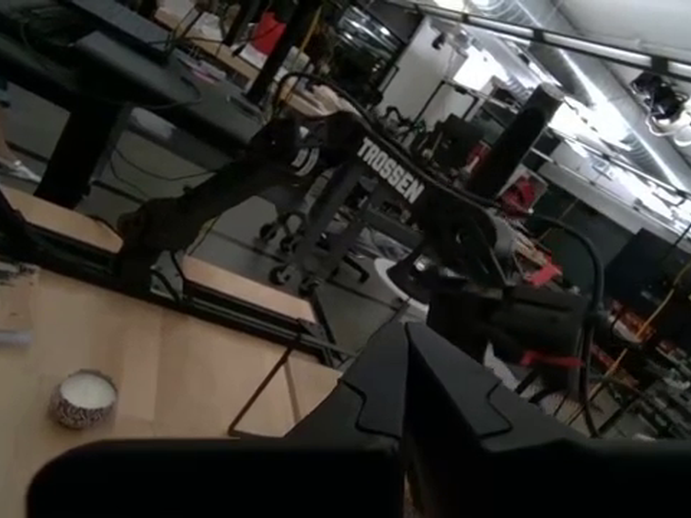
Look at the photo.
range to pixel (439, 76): 5.42 metres
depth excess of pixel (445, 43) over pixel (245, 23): 3.74 metres
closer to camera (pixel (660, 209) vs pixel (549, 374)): pixel (549, 374)
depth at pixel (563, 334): 0.34 metres
